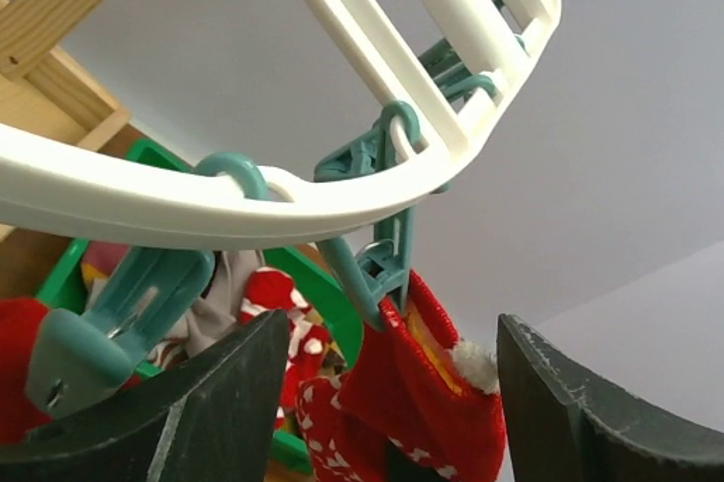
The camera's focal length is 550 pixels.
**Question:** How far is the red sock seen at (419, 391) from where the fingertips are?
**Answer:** 6.9 centimeters in a straight line.

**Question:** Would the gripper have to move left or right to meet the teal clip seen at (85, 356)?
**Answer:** Going by the photo, left.

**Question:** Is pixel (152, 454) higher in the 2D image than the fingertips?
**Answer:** No.

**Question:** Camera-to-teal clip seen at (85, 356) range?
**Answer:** It's roughly 10.3 centimeters from the lens.

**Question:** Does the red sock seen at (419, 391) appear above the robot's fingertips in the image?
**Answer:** No.

